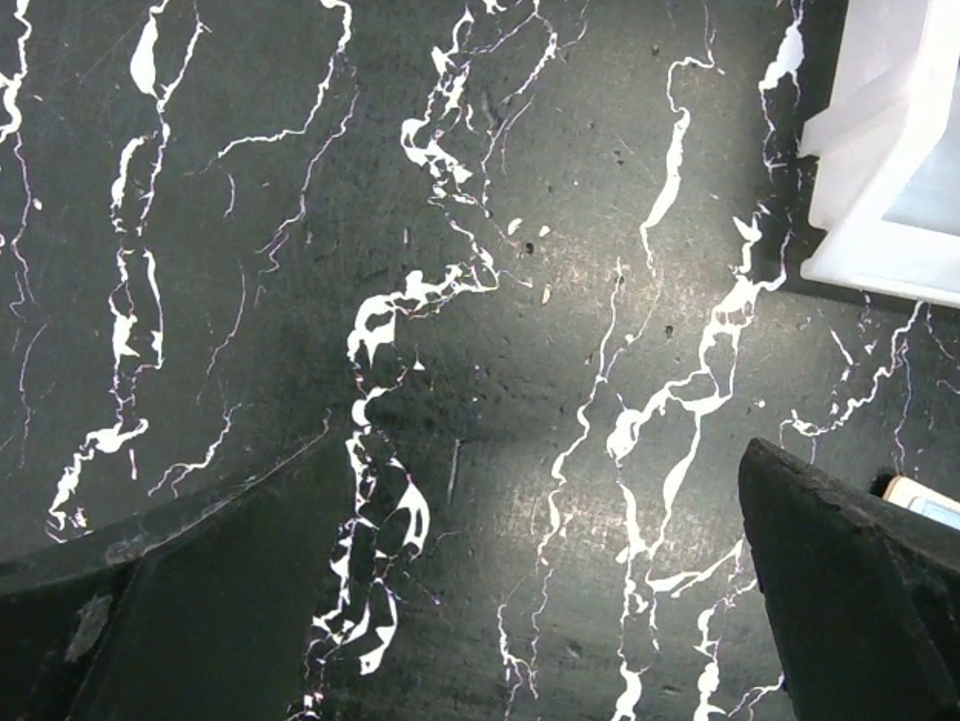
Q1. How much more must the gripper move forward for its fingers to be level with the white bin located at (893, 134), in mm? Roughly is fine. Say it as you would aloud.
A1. One hundred millimetres

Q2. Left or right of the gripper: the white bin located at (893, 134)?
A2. Right

